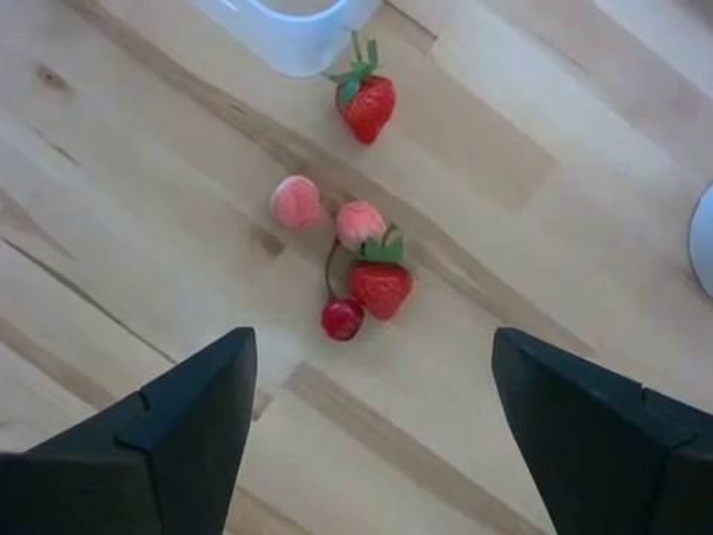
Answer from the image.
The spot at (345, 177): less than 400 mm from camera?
Yes
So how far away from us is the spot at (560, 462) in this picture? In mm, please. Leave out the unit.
83
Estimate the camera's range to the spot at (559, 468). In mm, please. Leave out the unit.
83
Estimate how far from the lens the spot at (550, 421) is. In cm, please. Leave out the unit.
8.6
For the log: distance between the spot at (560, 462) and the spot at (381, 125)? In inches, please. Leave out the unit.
8.0
